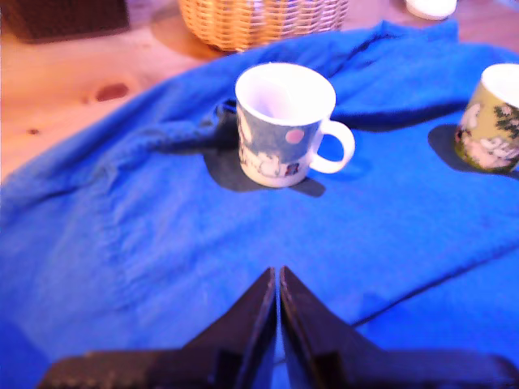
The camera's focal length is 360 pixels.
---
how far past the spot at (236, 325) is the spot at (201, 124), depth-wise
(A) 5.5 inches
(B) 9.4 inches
(B) 9.4 inches
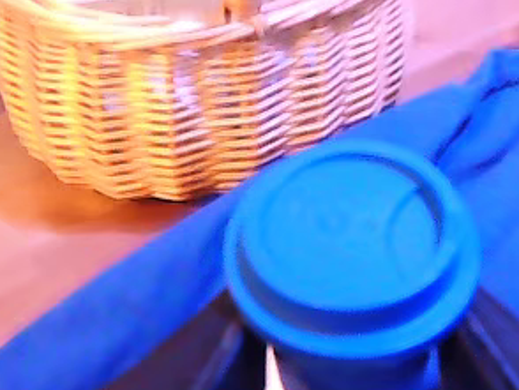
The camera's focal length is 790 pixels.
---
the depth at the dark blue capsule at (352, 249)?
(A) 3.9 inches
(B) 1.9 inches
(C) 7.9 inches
(A) 3.9 inches
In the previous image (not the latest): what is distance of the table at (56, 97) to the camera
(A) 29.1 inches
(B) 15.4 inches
(B) 15.4 inches
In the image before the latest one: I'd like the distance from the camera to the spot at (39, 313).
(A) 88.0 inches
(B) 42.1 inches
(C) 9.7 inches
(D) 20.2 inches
(C) 9.7 inches
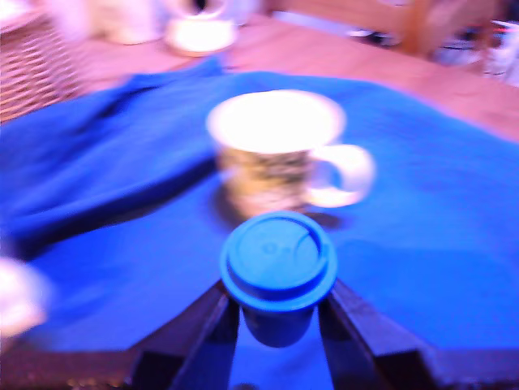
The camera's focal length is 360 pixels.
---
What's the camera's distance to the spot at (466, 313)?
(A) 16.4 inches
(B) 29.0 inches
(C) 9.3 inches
(C) 9.3 inches
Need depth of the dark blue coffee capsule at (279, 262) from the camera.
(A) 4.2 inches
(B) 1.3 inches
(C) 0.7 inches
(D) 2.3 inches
(A) 4.2 inches
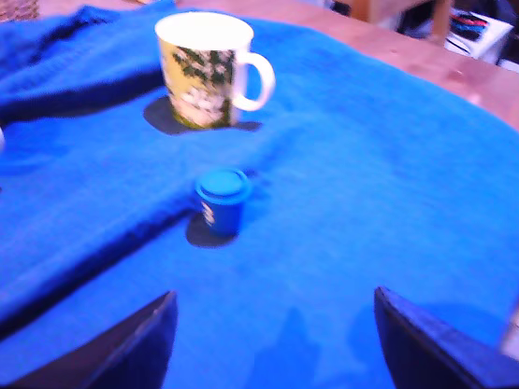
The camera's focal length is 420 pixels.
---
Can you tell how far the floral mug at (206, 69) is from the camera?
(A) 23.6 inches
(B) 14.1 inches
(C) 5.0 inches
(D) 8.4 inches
(B) 14.1 inches
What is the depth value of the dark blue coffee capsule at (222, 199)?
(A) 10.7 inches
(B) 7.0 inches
(A) 10.7 inches
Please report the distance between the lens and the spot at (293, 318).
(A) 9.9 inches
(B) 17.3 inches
(A) 9.9 inches
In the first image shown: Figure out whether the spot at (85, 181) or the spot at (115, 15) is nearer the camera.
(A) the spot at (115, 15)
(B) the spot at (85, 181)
(B) the spot at (85, 181)
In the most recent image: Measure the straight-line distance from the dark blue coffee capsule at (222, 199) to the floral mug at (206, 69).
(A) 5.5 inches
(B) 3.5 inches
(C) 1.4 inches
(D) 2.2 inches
(A) 5.5 inches
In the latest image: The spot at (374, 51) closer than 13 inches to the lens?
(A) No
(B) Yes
(A) No
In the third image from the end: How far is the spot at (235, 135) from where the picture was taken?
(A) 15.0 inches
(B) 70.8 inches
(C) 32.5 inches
(A) 15.0 inches
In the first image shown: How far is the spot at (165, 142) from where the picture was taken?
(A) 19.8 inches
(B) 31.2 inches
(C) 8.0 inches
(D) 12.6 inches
(D) 12.6 inches
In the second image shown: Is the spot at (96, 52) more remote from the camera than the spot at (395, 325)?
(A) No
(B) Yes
(B) Yes
